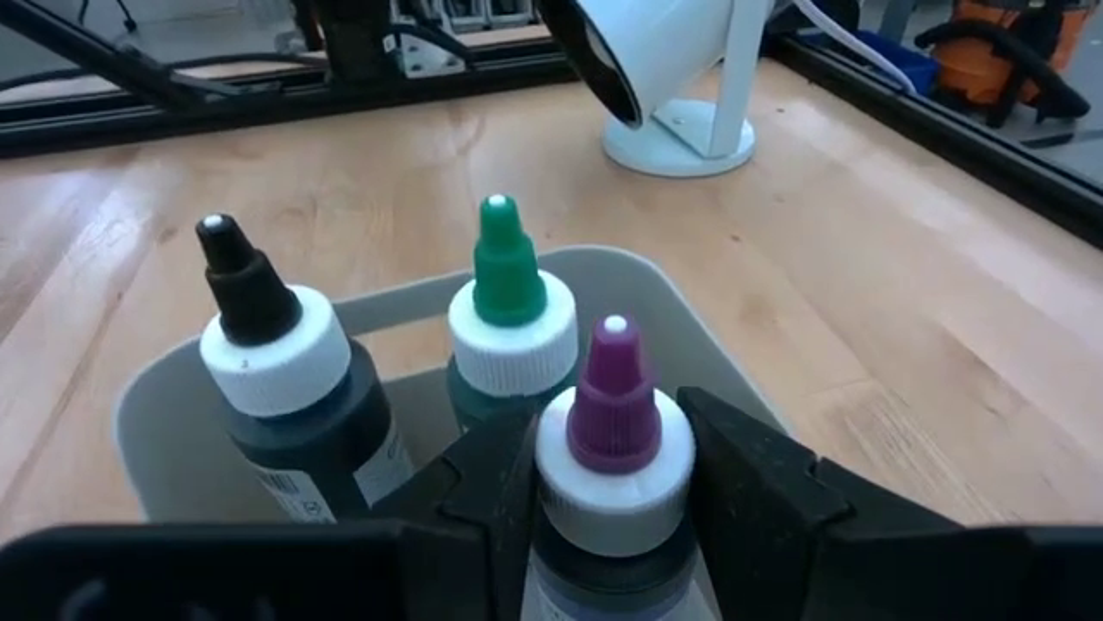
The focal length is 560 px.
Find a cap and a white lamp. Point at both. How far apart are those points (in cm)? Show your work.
Cap: at (614, 430), depth ≈ 8.1 cm
White lamp: at (641, 43), depth ≈ 28.1 cm
Difference across the image ≈ 15.7 cm
Depth difference = 28.1 - 8.1 = 20.0 cm
Total distance = √(difference across the image² + depth difference²) = √(15.7² + 20.0²) = 25.4 cm
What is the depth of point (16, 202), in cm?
36.6
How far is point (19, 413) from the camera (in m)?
0.233
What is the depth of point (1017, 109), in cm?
217.5
